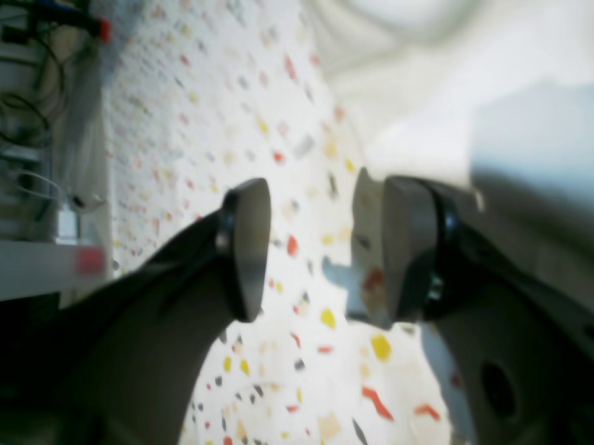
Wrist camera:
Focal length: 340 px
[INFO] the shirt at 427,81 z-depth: 5.7in
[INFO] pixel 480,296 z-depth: 2.8in
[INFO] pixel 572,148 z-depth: 4.0in
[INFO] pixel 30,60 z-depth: 42.2in
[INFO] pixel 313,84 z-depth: 8.0in
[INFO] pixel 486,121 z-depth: 4.9in
